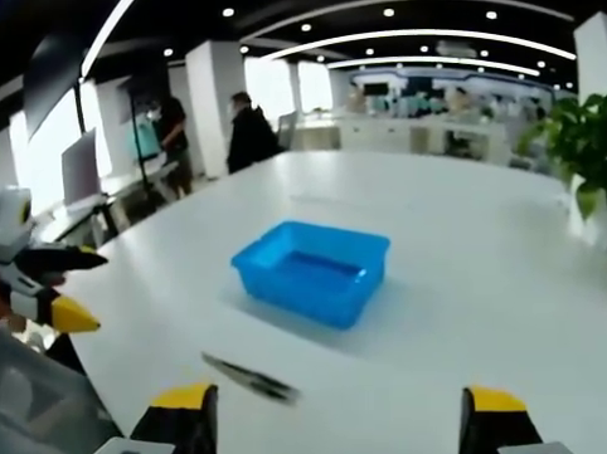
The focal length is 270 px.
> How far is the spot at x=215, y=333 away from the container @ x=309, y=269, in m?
0.157m
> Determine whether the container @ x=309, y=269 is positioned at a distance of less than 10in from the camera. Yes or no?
no
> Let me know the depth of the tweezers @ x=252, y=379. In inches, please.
8.9in
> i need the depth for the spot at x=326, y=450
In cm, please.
15.1cm
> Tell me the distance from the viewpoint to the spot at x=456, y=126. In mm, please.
2225mm
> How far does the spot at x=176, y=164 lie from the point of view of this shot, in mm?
2141mm
